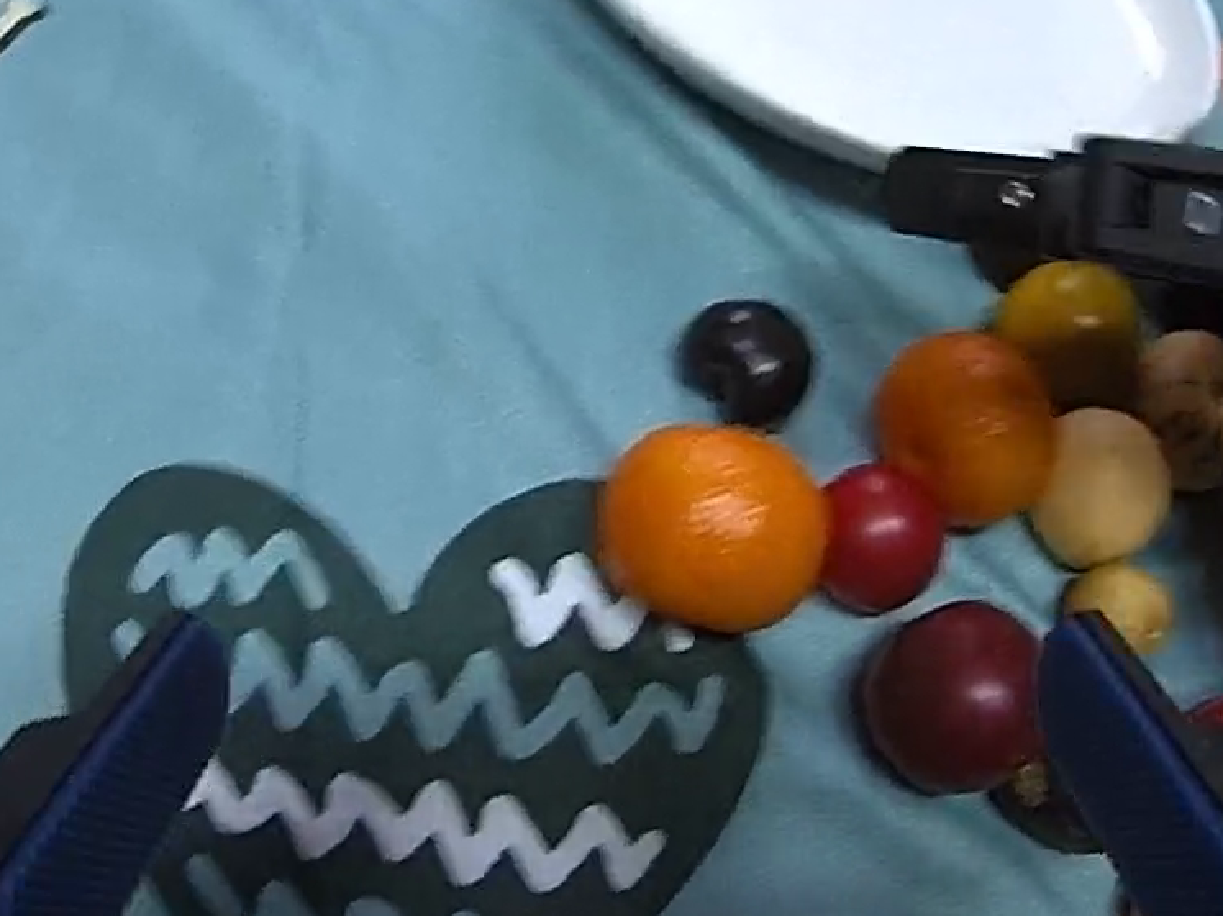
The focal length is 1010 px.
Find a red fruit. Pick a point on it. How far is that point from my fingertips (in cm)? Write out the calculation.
Where the fingertips would meet: pixel (626, 593), depth: about 13.1 cm
Red fruit: pixel (887, 530), depth: about 19.9 cm
Ahead = object depth - fingertip depth = 19.9 - 13.1 = 6.8 cm
Right of the fingertips: about 5.3 cm
Down from the fingertips: about 0.6 cm
Distance = sqrt(ahead^2 + right^2 + down^2) = sqrt(6.8^2 + 5.3^2 + 0.6^2) = 8.6 cm
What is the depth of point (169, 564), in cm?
18.6
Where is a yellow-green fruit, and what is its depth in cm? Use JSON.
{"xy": [1105, 500], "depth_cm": 21.1}
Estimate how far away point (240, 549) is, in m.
0.191
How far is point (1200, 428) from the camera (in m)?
0.227
